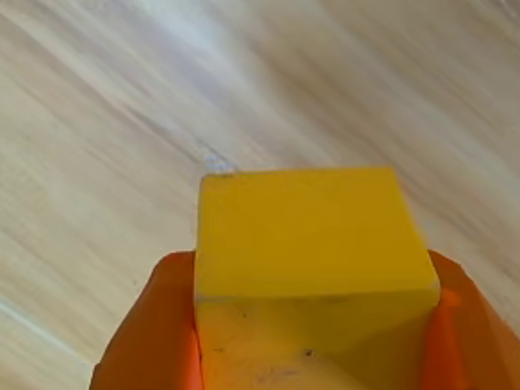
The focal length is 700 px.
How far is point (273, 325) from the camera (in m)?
0.122
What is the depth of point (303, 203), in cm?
13.6
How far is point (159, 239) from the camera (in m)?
0.249
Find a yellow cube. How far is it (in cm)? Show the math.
Position in the image: (317, 282)
Endpoints: (197, 311), (435, 303)
Size in the image = sqrt((435 - 197)**2 + (311 - 303)**2) = 238 px
Actual size ~ 4.1 cm
Depth = focal length * actual size / size in the image = 700 * 4.1 / 238 = 12.1 cm
